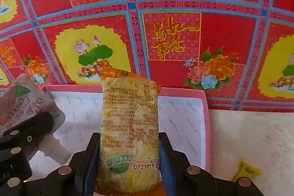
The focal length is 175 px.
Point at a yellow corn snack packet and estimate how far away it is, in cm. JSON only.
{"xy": [128, 129], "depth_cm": 10.8}
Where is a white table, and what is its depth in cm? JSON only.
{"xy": [272, 146], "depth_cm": 17.2}
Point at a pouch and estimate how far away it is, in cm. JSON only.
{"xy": [22, 106], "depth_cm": 15.0}
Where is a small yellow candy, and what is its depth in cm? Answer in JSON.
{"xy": [246, 169], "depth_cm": 15.3}
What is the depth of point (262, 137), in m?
0.187
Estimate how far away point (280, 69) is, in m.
0.165
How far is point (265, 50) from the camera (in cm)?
15.9
